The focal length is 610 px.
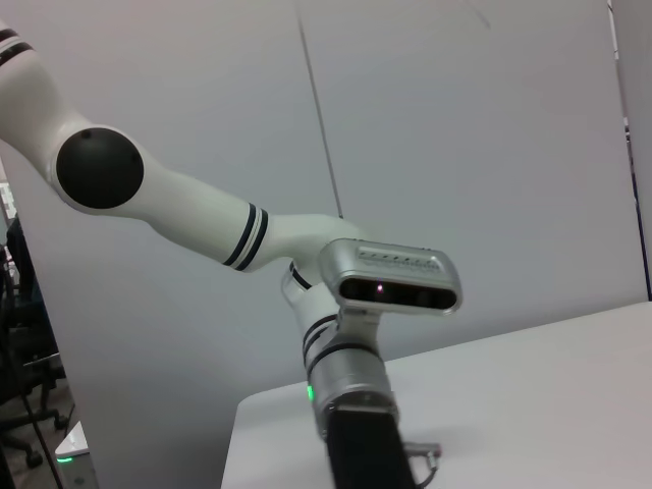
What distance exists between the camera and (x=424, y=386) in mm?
768

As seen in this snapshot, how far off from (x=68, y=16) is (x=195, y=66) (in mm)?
165

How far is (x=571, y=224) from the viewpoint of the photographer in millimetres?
877

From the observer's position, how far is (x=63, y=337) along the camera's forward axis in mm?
845

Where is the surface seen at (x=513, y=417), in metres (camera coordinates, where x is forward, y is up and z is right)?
(0.649, -0.179, 0.189)

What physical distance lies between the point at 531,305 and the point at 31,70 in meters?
0.708

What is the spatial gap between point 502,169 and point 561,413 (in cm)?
35.5

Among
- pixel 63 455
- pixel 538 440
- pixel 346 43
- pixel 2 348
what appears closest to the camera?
pixel 538 440

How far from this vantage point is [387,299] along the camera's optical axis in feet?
1.476

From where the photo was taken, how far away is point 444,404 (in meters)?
0.709

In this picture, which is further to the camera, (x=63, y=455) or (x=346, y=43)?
(x=63, y=455)

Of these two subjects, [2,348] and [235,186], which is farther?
[2,348]

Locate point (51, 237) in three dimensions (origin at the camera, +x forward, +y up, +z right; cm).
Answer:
(82.2, 1.1, -37.2)

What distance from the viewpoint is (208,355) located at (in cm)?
86.2

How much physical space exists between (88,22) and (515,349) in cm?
69.4

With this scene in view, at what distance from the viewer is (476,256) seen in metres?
0.879

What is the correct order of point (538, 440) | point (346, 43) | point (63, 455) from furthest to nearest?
point (63, 455) → point (346, 43) → point (538, 440)

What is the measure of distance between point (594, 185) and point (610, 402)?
1.134 ft

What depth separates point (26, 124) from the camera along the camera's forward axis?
45.6 centimetres

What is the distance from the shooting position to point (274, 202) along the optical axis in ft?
2.773

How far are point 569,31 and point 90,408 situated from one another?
82.8 cm

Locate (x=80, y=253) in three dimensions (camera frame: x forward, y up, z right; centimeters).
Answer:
(82.8, -1.0, -33.5)

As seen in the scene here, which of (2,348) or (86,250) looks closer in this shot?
(86,250)
